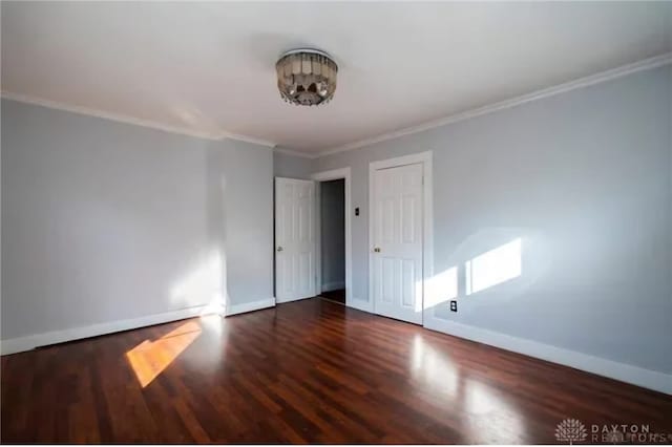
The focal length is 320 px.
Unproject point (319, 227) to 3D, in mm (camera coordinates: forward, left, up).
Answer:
(5672, 288, -65)

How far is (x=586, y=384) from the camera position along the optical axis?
2518 mm

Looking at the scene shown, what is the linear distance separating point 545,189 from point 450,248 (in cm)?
113

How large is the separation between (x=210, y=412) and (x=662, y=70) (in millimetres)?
4085

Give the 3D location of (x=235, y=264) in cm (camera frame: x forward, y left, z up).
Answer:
(451, 141, -58)

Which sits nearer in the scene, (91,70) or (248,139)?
(91,70)

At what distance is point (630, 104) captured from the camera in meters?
2.55

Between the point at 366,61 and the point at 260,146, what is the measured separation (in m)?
2.71

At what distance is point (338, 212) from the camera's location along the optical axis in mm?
6250

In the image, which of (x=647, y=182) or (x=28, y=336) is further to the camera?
(x=28, y=336)

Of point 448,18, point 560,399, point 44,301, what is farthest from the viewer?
point 44,301

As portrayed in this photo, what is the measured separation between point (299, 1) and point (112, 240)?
334 centimetres

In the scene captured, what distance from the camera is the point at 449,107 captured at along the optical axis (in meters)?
3.40

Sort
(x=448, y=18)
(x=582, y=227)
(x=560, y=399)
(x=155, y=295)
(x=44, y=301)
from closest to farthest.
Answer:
(x=448, y=18) → (x=560, y=399) → (x=582, y=227) → (x=44, y=301) → (x=155, y=295)

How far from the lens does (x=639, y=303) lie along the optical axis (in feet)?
8.22

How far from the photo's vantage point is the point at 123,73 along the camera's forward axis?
264 cm

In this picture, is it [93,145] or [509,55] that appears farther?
[93,145]

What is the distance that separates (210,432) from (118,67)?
2736mm

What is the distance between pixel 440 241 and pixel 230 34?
9.70 ft

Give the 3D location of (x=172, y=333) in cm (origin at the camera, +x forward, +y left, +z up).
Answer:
(373, 190, -127)

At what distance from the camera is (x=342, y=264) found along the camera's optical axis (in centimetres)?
636

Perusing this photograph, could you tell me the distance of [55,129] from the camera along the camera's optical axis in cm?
334

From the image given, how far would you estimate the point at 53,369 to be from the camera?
9.09 ft
